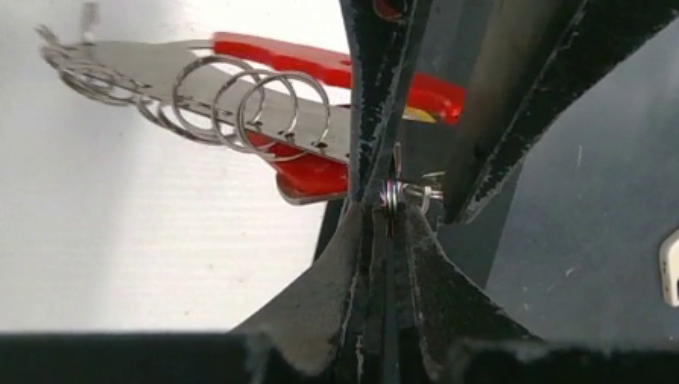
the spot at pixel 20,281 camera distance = 33.1 centimetres
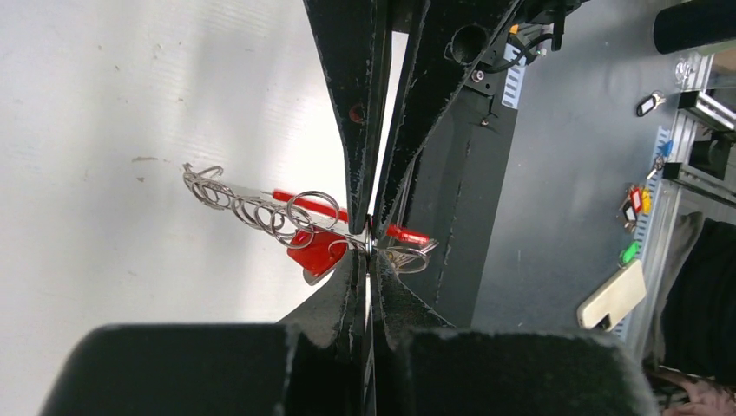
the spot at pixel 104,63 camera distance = 28.3 centimetres
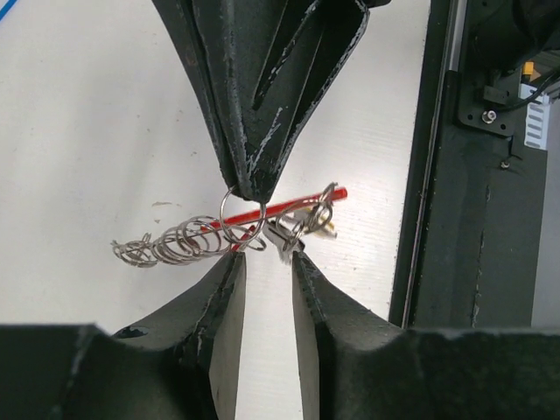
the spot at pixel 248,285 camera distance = 35.0 centimetres
